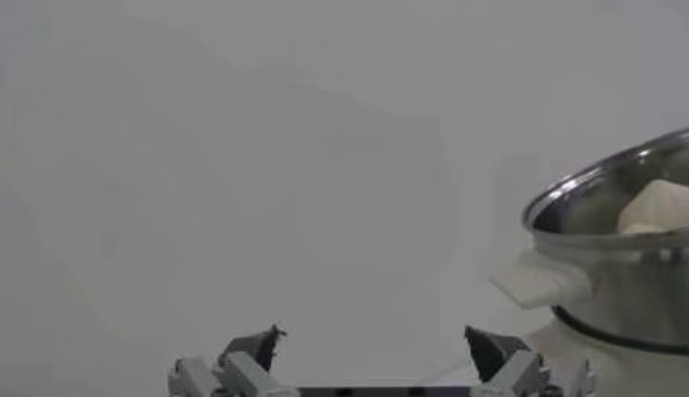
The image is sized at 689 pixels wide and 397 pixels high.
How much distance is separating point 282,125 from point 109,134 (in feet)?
0.691

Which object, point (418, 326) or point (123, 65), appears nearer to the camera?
point (123, 65)

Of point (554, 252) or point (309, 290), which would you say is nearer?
point (554, 252)

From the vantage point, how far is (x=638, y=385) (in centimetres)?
30.4

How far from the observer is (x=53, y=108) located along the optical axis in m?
0.604

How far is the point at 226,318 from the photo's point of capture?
0.648 metres

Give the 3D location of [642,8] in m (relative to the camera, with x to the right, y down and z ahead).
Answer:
(0.386, -0.245, 0.649)

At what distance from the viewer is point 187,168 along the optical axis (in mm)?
625

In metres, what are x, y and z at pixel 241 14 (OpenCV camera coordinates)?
(-0.124, -0.221, 0.612)

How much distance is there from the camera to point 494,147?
65.5 centimetres

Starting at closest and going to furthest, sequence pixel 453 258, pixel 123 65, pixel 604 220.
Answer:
pixel 604 220, pixel 123 65, pixel 453 258

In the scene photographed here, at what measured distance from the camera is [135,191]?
2.040ft

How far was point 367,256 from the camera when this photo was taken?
2.156 feet

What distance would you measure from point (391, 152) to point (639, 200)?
0.304 metres

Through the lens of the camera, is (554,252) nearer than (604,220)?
Yes

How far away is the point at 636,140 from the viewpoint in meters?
0.671

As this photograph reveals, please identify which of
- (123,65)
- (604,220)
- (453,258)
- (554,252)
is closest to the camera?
(554,252)

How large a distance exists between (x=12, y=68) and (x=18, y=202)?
0.522ft

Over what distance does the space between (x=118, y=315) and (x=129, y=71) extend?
30.6cm

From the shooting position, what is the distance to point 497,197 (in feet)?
2.177

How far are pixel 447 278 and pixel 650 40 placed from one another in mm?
408

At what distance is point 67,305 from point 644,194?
658mm

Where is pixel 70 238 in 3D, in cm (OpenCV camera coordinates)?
(-34.4, 5.1, 62.0)
